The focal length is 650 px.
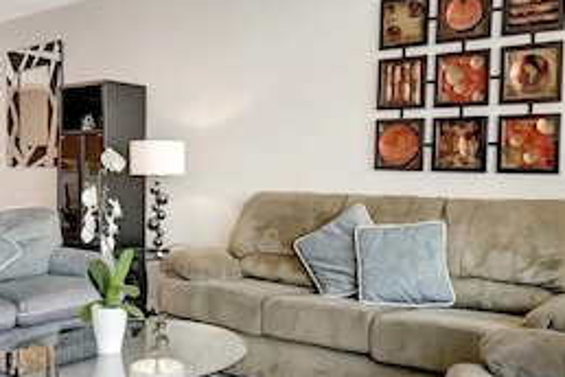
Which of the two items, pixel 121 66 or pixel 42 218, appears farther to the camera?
pixel 121 66

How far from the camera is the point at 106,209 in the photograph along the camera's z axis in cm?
293

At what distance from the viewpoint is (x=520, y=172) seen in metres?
3.44

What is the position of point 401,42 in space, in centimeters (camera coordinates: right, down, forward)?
(68, -86, 378)

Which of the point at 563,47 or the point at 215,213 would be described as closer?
the point at 563,47

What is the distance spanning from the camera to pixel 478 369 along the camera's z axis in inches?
90.3

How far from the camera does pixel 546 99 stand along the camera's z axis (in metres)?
3.34

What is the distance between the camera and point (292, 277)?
368 cm

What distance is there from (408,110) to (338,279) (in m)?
1.08

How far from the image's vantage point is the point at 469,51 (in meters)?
3.56

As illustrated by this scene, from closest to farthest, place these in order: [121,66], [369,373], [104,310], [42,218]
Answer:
1. [104,310]
2. [369,373]
3. [42,218]
4. [121,66]

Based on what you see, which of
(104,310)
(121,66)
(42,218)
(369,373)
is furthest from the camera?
(121,66)

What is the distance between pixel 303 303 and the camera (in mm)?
3250

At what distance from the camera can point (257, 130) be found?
176 inches

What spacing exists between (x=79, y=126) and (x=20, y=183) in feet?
4.44

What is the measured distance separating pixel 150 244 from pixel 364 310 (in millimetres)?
2442

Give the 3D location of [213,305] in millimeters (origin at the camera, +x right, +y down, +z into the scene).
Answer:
(-388, 631, 3577)

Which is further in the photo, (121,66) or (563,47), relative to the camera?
(121,66)

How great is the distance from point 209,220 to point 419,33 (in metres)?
2.01

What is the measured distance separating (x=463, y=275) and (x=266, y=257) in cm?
114

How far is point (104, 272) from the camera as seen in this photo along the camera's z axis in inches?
97.8

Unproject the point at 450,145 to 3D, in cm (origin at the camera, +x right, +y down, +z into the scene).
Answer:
(92, -25, 365)

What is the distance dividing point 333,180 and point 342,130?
32 centimetres
